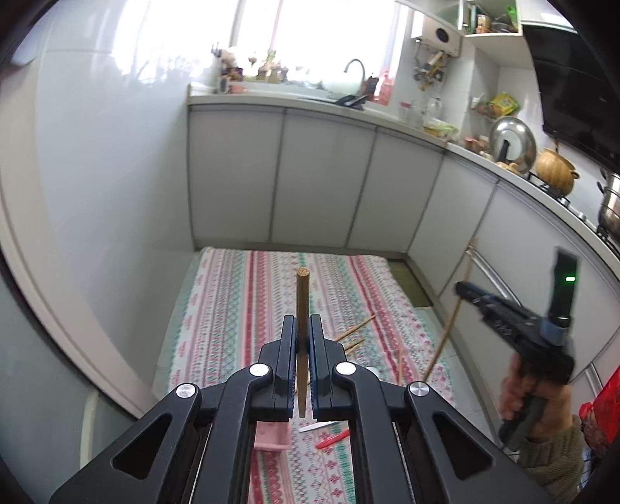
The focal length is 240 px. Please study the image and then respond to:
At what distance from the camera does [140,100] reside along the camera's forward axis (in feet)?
1.31

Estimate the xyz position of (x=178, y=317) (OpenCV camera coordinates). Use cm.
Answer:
(-50.6, 22.5, 85.2)

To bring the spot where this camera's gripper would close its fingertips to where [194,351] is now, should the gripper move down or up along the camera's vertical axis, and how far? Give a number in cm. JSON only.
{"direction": "down", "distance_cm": 14.9}

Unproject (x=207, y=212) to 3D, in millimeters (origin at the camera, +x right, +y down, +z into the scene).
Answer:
(-457, -236, 1058)

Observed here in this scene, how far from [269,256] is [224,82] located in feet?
3.33

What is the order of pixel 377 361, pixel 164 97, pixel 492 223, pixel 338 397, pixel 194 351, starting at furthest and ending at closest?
pixel 492 223
pixel 164 97
pixel 377 361
pixel 194 351
pixel 338 397

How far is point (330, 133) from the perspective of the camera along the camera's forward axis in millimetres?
903

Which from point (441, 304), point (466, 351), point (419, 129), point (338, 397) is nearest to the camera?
point (338, 397)

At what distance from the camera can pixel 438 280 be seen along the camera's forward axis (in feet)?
3.50

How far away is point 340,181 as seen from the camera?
1044 mm

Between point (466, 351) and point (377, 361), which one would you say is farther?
point (466, 351)

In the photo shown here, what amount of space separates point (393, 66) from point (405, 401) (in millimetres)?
1838

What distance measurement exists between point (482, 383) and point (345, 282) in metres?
0.77

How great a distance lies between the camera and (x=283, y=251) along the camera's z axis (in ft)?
4.09

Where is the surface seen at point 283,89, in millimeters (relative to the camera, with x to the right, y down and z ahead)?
(-124, -1069, 1192)

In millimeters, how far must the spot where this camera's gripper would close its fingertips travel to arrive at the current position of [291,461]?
337

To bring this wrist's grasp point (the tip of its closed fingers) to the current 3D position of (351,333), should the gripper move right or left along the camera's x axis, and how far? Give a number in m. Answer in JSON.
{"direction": "right", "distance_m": 0.115}

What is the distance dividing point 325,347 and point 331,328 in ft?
1.54

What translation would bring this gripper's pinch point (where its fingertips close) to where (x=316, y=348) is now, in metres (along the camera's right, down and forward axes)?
(0.006, 0.001, -0.038)

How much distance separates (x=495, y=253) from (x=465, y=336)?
0.39 m

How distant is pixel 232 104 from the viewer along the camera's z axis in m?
0.77

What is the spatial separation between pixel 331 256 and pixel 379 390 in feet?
2.35

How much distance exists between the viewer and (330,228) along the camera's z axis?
119.4 cm

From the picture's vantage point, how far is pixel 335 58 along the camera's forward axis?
3.688ft

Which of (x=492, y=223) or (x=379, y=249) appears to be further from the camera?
(x=379, y=249)

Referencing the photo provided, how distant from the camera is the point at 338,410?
0.07 m

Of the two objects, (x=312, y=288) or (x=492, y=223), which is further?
(x=492, y=223)
